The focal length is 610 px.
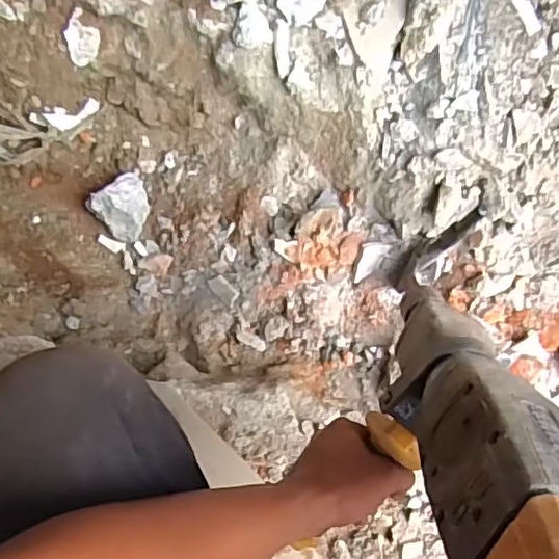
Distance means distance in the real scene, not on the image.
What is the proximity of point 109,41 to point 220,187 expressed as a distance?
18.9 cm

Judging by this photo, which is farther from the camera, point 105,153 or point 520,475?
point 105,153

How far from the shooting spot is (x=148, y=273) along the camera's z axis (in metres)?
0.768

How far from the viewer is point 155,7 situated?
2.144ft

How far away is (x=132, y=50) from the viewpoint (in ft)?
2.271

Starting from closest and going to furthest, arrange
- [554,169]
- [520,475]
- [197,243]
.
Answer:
[520,475] → [554,169] → [197,243]

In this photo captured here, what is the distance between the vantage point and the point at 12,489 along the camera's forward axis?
329 mm

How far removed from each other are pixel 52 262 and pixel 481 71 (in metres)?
0.519

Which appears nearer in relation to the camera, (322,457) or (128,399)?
(128,399)

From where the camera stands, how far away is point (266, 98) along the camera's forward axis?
692mm

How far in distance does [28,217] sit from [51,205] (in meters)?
0.031

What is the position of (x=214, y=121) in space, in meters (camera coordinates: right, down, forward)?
(-0.074, -0.174, 0.749)

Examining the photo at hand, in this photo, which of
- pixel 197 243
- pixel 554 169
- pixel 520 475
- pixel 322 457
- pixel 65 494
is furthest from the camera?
pixel 197 243

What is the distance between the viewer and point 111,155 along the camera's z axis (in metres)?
0.782

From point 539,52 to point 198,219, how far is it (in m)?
0.414

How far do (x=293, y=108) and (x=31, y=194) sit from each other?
1.070 ft

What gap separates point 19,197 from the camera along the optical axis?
0.753m

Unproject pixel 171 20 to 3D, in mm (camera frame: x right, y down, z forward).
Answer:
(-105, -248, 662)

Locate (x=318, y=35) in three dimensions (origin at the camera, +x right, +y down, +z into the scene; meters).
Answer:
(0.040, -0.233, 0.655)

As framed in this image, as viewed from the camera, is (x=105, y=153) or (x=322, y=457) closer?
(x=322, y=457)

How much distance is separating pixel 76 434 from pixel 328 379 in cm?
39.1

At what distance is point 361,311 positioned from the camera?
29.27 inches

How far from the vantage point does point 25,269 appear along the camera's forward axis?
72.9cm
